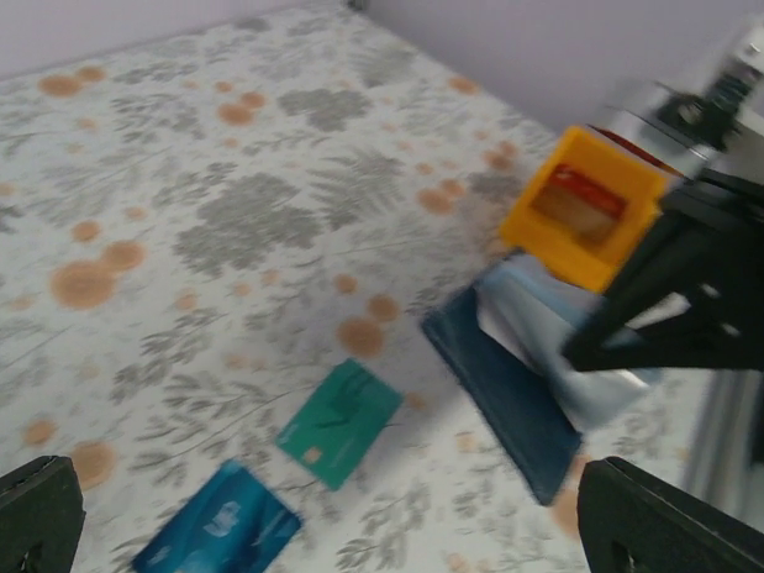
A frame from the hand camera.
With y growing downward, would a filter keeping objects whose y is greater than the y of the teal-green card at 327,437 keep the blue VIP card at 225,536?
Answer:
yes
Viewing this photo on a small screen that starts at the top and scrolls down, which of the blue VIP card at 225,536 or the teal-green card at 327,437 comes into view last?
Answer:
the blue VIP card
